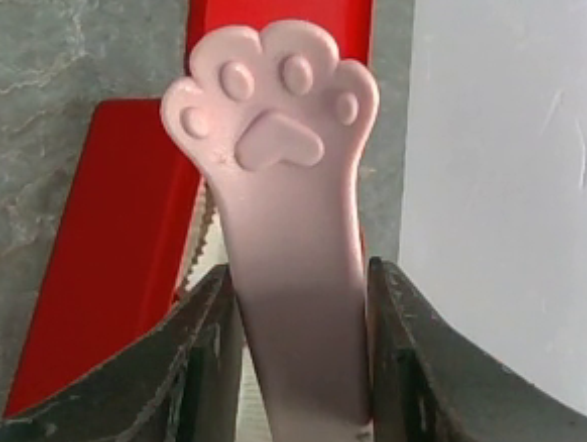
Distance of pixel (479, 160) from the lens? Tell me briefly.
31.3 in or so.
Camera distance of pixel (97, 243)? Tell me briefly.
Around 13.2 in.
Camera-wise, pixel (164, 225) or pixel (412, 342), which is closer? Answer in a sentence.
Pixel (412, 342) is closest.
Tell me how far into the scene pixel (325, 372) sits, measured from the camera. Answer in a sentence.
I'd say 5.3 in.
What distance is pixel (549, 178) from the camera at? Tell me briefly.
About 30.2 in from the camera.
